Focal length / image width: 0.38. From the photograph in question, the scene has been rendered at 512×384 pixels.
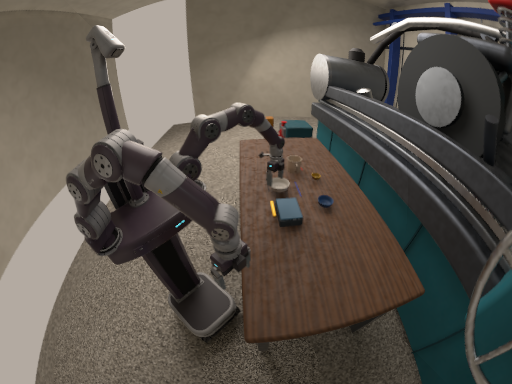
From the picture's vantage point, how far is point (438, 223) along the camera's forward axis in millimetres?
768

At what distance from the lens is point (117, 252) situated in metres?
0.490

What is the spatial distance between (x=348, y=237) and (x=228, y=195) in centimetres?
186.6

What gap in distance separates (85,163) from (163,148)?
4280mm

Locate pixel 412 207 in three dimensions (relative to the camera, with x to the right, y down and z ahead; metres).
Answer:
(1.061, 0.105, 1.007)

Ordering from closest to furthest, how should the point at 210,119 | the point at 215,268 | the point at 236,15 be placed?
the point at 215,268, the point at 210,119, the point at 236,15

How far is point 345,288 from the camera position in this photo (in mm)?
712

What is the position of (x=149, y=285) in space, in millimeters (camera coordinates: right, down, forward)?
(-1007, 884, 1487)

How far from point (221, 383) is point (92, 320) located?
4.364 ft

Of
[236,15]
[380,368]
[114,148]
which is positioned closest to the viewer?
[114,148]

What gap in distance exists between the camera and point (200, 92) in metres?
5.137

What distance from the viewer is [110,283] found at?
143.2 centimetres

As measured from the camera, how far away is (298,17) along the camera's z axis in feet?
12.730

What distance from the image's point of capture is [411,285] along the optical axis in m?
0.651

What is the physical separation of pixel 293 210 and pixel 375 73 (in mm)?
2573

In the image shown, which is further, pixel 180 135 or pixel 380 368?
pixel 180 135

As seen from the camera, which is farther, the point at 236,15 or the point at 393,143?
the point at 236,15

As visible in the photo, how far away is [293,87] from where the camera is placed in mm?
5250

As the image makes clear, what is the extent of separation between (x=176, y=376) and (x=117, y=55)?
183.0 centimetres

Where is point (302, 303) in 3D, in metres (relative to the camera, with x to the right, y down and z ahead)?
(0.189, 0.453, 0.680)

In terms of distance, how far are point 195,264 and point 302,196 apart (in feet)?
3.973

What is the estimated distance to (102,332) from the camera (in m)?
1.002
